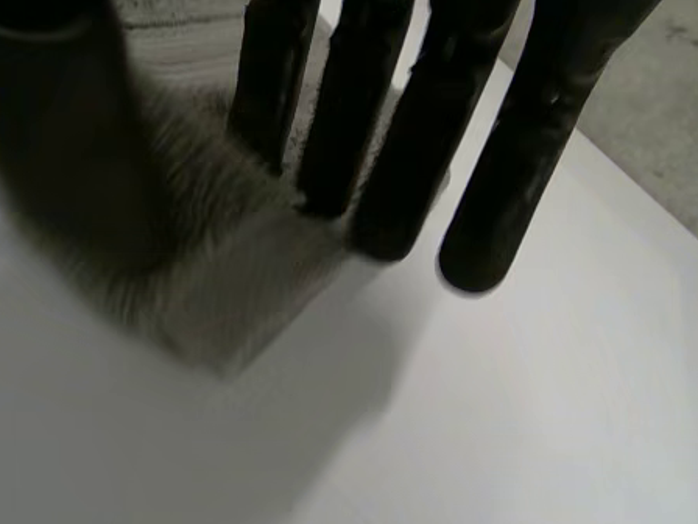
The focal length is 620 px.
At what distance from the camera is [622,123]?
58.9cm

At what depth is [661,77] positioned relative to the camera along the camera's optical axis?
1.853 ft

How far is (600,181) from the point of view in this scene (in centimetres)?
55.7

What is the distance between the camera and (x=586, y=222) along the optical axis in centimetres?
49.0

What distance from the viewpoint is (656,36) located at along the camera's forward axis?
0.556 metres

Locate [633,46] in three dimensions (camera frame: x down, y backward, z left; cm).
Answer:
(-18.7, -56.3, -24.5)

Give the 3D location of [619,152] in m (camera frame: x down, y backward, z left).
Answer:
(-0.101, -0.598, -0.249)

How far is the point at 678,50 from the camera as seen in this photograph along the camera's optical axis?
1.816ft

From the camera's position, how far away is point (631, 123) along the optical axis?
0.586m

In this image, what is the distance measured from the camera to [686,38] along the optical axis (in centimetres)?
54.9

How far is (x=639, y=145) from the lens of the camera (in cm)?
58.9
